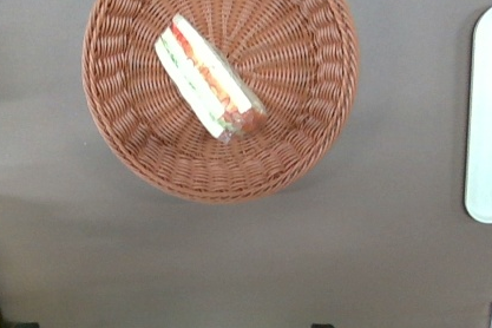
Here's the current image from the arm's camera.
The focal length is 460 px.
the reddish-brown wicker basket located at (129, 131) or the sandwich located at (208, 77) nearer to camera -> The sandwich.
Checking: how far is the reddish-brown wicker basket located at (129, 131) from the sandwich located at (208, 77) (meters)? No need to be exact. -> 0.13 meters.
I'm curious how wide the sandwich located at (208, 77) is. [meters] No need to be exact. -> 0.05 meters.
